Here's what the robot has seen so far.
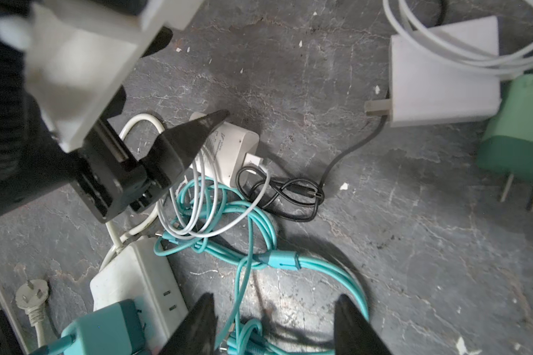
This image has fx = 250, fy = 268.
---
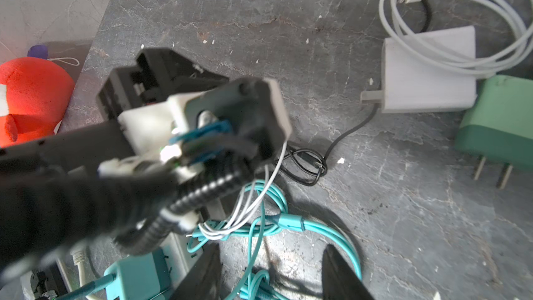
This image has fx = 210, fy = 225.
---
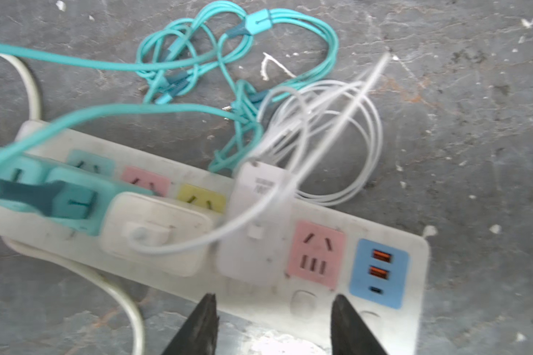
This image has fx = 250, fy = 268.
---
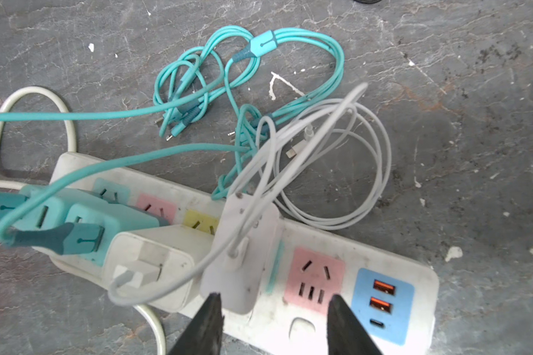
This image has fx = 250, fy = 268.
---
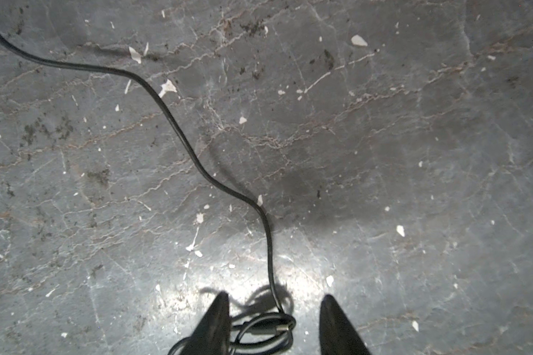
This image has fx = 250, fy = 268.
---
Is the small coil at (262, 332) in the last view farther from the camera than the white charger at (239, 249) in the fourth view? Yep.
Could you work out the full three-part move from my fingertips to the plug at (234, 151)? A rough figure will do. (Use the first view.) Left by 32 millimetres; up by 7 millimetres; forward by 118 millimetres.
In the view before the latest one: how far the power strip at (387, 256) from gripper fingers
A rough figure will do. 95 millimetres.
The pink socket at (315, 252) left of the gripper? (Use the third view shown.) Nope.
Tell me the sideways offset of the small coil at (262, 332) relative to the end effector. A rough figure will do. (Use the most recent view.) Left by 7 millimetres.
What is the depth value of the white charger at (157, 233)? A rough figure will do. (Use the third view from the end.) 105 millimetres.
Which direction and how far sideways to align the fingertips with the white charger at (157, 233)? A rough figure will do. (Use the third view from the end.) Left by 50 millimetres.
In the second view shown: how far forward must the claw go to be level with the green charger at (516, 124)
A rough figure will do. 47 millimetres.
